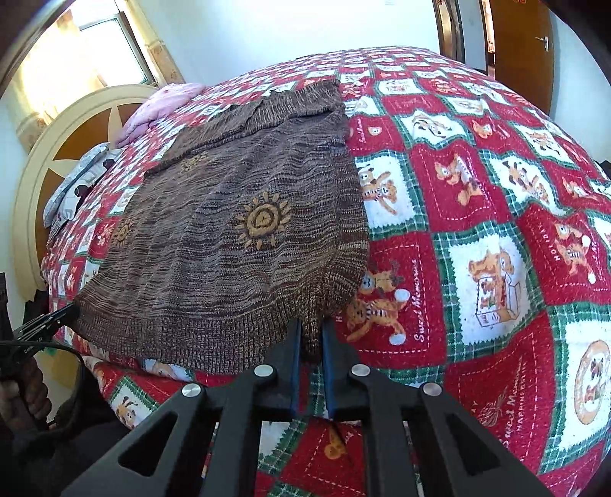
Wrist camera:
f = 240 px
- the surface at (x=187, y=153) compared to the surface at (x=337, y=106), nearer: surface at (x=337, y=106)
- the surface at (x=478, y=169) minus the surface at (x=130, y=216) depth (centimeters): -13
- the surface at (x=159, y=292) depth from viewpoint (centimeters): 19
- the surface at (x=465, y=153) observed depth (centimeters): 18
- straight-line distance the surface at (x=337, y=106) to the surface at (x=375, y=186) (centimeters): 17
